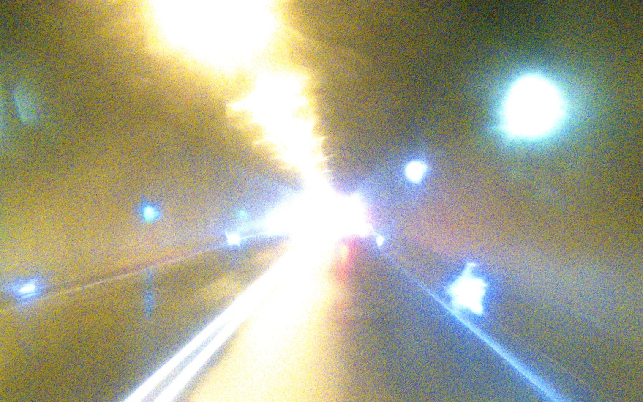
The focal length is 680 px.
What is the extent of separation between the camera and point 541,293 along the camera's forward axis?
11.4 metres

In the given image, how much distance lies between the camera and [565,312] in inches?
380

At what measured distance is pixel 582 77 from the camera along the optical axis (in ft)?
31.5

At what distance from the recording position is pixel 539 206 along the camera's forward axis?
1220cm

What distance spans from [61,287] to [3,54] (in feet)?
14.2

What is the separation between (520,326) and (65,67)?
461 inches

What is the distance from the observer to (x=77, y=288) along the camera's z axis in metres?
13.4

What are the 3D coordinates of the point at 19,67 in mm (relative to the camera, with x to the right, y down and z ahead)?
(-6069, -2549, 14079)

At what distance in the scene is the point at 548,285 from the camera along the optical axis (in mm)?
10970

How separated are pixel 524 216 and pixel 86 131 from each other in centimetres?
1183

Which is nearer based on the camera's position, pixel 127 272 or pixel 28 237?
pixel 28 237

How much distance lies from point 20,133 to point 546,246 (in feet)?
35.5

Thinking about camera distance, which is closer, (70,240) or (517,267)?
(517,267)

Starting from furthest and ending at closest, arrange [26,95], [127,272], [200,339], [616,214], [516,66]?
[127,272], [26,95], [516,66], [616,214], [200,339]

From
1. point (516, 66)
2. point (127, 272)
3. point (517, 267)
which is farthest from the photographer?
point (127, 272)

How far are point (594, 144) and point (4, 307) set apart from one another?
355 inches

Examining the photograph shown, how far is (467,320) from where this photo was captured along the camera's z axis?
9.90m

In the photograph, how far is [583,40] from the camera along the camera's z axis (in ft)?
31.0

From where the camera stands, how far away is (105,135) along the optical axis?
19.7 m

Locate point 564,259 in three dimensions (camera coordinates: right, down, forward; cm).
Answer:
(378, 87, 1044)

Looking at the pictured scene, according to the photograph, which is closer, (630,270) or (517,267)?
(630,270)

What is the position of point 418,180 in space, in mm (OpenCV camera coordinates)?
(4267, -845, 29950)

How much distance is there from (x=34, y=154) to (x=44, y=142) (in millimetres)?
597
